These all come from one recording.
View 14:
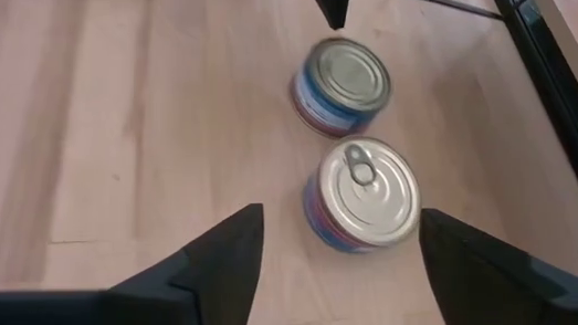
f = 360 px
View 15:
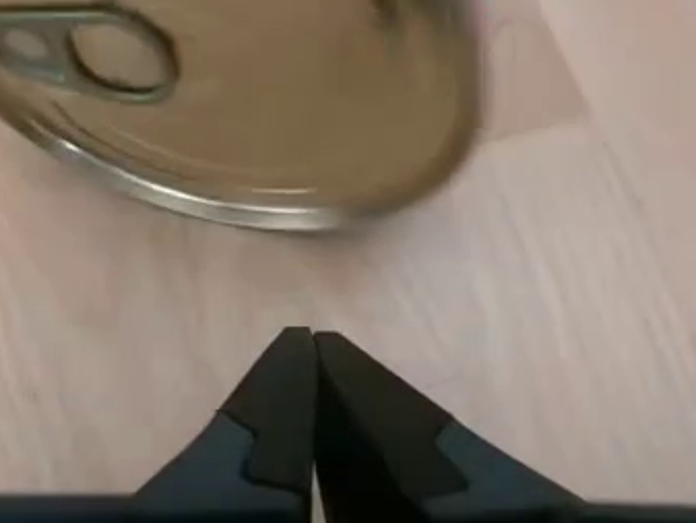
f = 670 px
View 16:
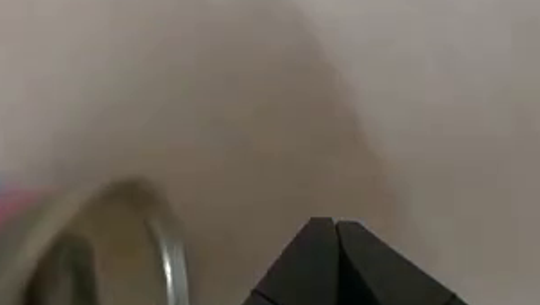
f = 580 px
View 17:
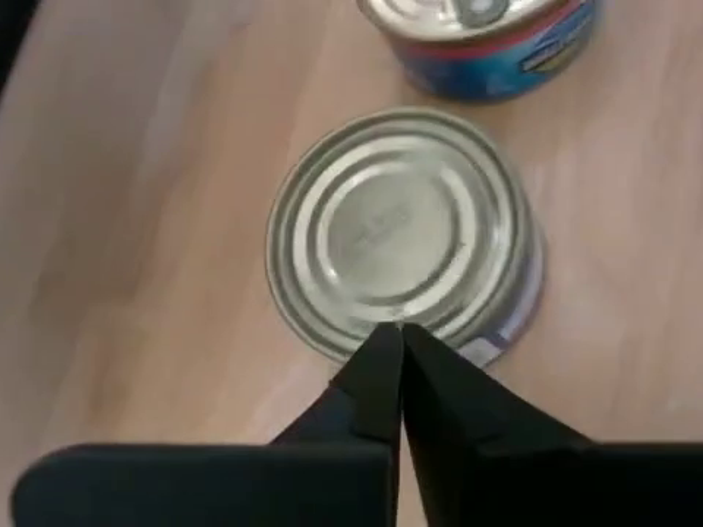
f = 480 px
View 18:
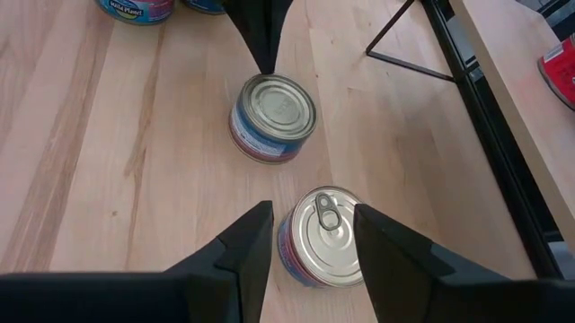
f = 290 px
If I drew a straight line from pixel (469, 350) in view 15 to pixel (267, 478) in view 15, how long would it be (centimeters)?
Somewhere around 8.2 centimeters.
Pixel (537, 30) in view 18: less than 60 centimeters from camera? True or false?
True.
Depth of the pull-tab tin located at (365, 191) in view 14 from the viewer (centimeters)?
The depth is 25.8 centimeters.
